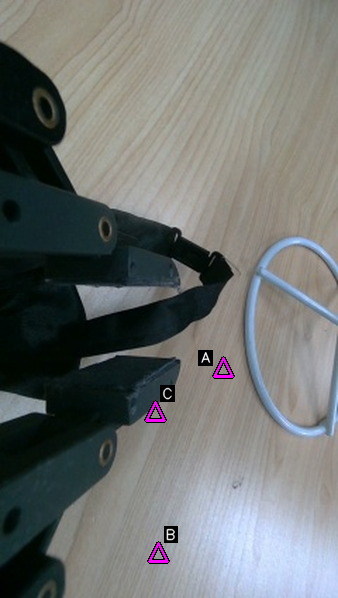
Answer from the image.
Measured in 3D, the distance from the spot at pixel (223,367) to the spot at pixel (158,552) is 9 centimeters.
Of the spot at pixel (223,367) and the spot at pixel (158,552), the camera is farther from the spot at pixel (223,367).
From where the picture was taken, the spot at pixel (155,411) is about 14 centimeters away.
